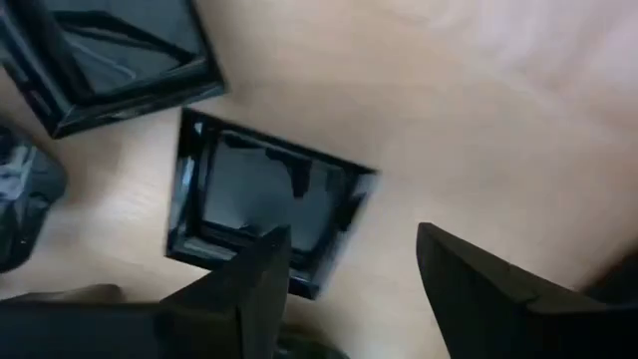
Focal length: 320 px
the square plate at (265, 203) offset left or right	left: 32 millimeters
